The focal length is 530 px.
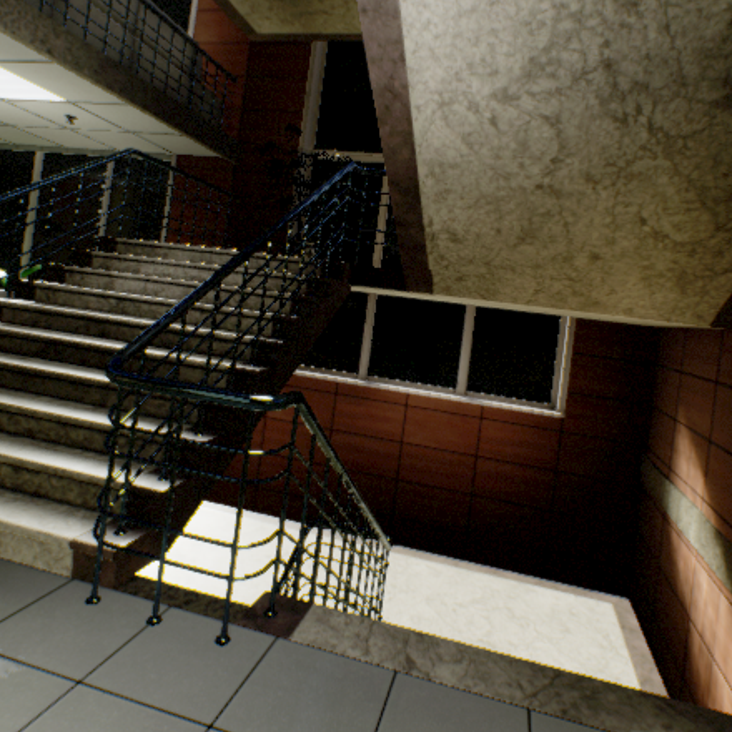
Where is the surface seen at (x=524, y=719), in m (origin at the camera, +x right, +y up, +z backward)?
(0.57, -1.23, -2.05)

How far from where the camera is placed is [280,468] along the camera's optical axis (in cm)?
785

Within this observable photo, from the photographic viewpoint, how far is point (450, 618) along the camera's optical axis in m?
5.91

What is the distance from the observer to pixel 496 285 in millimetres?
4347

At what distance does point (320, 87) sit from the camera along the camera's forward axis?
24.2 feet

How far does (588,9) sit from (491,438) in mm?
5410

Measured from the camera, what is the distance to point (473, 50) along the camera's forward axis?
2.60 metres

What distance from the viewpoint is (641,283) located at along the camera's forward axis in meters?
3.88

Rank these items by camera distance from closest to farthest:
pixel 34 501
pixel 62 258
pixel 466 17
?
pixel 466 17 < pixel 34 501 < pixel 62 258

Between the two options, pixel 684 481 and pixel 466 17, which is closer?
pixel 466 17

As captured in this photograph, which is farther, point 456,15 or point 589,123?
point 589,123

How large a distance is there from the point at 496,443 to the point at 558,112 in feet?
16.0

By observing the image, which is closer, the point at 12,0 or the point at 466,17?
the point at 466,17

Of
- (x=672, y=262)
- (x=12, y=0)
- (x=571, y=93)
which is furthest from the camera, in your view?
(x=12, y=0)

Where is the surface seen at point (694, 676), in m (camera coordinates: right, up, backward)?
(2.64, -2.43, -4.48)

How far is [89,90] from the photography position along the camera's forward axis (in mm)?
5505

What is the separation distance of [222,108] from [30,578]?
674 cm

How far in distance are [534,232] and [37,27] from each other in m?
4.46

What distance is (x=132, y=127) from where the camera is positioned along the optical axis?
6706mm

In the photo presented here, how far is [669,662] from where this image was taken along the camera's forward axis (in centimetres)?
509

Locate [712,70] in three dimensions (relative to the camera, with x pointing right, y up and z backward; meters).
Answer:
(1.71, 1.46, -2.37)

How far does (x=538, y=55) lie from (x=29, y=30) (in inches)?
167

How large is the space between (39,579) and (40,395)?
4.99ft
